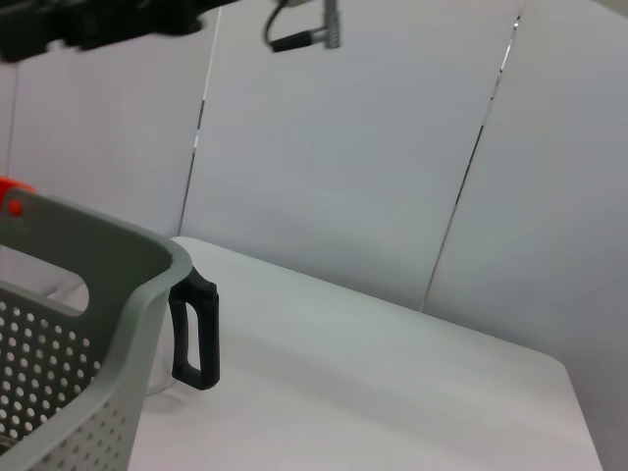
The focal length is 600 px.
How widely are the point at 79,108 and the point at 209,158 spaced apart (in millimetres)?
307

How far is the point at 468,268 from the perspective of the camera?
856mm

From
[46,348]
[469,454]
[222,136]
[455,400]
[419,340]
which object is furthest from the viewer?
[222,136]

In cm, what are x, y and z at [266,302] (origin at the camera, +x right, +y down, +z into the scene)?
(-5.3, 8.1, 76.0)

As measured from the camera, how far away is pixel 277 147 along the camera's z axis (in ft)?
2.877

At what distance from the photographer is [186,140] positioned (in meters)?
0.869

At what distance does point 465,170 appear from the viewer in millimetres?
827

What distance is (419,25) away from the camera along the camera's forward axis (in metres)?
0.798

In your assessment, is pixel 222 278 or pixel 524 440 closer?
pixel 524 440

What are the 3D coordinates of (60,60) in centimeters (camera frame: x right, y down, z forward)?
(-22.9, -16.6, 55.8)

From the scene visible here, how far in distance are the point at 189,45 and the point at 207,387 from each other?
481 millimetres

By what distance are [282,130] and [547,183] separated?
0.372m

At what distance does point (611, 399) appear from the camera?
850mm

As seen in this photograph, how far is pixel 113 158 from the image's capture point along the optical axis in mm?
693

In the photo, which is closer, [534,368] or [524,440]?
[524,440]

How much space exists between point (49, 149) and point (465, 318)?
23.43 inches

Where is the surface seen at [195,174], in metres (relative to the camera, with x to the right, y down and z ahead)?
(-0.172, -0.100, 0.913)

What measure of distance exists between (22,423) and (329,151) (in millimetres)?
580

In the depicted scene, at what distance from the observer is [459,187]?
834 millimetres

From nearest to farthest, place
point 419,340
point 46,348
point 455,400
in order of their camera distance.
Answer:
point 46,348, point 455,400, point 419,340

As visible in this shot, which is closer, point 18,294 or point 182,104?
point 18,294

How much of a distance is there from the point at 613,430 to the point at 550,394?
22.5cm

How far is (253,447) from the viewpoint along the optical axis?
0.486 metres
